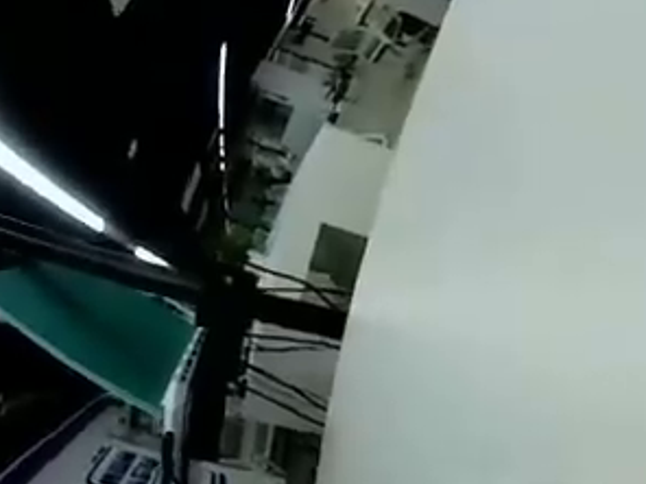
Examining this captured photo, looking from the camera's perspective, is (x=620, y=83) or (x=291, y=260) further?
(x=291, y=260)

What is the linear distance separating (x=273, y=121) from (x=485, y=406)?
219.75 inches

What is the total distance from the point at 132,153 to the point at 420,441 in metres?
5.151

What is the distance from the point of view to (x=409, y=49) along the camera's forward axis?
4.351 metres

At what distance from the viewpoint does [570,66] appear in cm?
19.9

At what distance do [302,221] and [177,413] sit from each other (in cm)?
152.7

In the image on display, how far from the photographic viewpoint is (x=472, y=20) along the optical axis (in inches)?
15.78

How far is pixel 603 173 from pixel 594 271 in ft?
0.135

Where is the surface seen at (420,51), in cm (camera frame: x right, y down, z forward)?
(82.9, -192.7, 429.3)

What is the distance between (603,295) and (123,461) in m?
4.250

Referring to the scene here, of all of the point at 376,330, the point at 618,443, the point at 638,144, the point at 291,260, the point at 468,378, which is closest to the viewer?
the point at 618,443

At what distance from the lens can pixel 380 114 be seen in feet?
15.431

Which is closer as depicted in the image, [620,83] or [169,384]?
[620,83]

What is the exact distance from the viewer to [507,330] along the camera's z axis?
18.2cm

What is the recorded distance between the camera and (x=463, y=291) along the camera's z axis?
23.4 centimetres

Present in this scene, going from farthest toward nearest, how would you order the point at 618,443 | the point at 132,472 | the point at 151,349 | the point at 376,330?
the point at 132,472, the point at 151,349, the point at 376,330, the point at 618,443

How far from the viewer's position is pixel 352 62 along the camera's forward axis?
482.2 cm

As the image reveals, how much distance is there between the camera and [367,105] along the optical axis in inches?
192.42

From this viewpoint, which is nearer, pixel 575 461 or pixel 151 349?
pixel 575 461

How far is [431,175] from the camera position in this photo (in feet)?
1.151

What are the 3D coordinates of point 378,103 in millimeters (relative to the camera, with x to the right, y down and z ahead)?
(521, -1494, 4830)

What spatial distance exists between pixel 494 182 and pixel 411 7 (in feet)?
13.617

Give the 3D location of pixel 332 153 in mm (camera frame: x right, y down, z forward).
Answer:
(27, -360, 1887)
